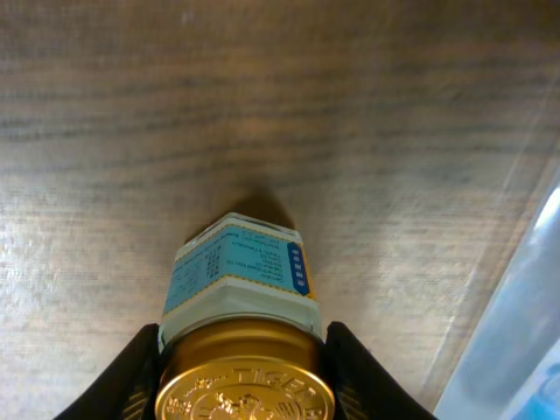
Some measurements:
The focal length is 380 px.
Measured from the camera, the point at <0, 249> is 11.5 centimeters away.
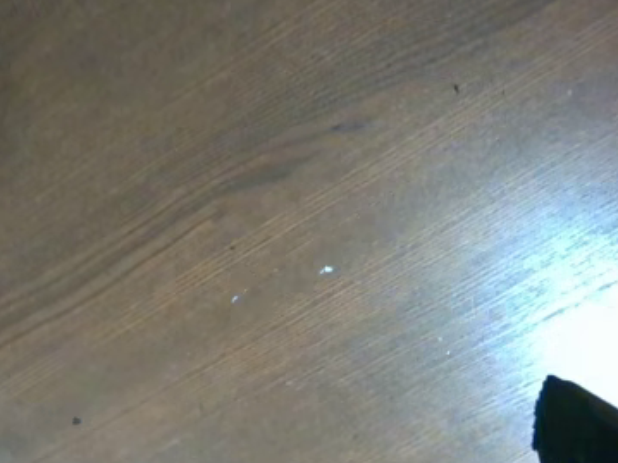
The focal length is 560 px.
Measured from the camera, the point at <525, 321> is 34.5 centimeters away.
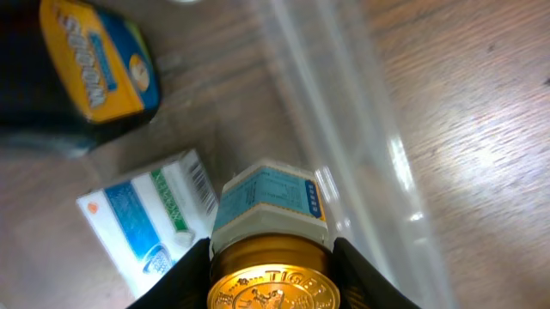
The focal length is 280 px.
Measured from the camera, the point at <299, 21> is 13.4 centimeters away.
